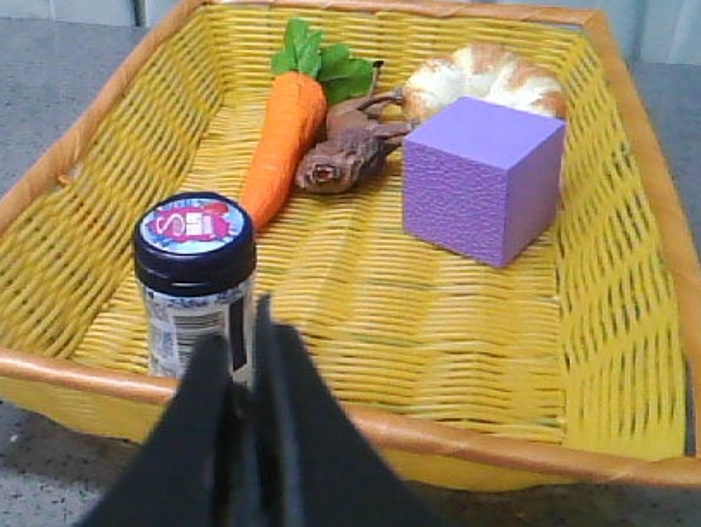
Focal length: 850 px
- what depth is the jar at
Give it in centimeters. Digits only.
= 32
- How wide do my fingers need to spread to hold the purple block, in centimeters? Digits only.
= 8
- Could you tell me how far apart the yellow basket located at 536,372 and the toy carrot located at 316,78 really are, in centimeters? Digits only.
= 26
